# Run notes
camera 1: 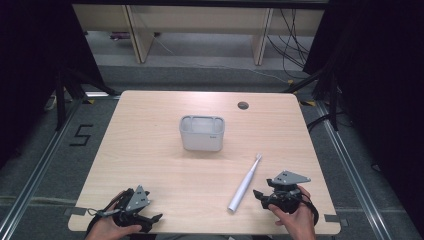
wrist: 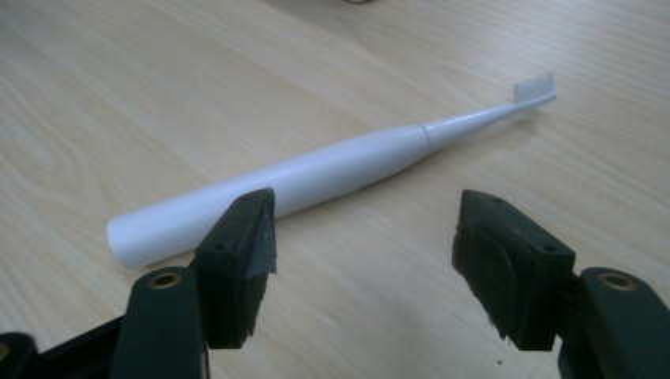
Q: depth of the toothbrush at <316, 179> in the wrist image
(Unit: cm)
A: roughly 16.2 cm
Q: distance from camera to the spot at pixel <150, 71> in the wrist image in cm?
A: roughly 22.7 cm
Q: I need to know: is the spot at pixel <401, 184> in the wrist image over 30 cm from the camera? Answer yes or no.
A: no
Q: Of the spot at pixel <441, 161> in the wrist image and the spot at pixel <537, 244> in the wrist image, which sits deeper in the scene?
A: the spot at pixel <441, 161> in the wrist image
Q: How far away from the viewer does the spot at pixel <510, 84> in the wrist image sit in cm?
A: roughly 20.7 cm
